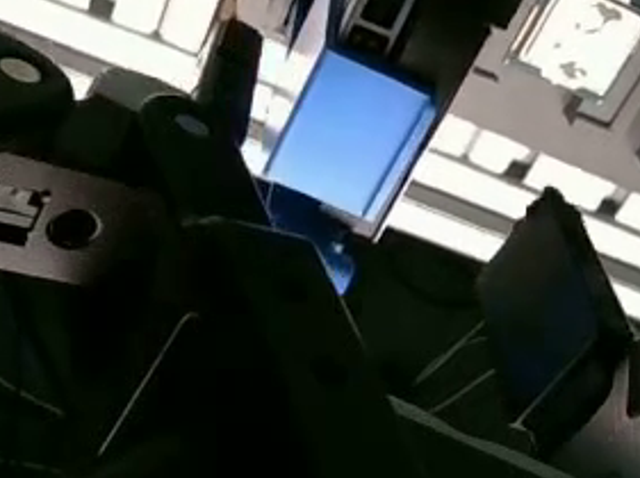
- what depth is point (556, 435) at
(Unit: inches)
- approx. 4.7 inches
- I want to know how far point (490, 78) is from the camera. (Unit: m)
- approx. 0.294 metres
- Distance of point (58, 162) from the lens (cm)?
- approx. 10.1 centimetres
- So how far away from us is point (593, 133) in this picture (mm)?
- approx. 312 millimetres
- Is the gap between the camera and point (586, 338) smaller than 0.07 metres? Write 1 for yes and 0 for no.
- 0
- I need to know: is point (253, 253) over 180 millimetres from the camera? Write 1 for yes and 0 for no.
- 0
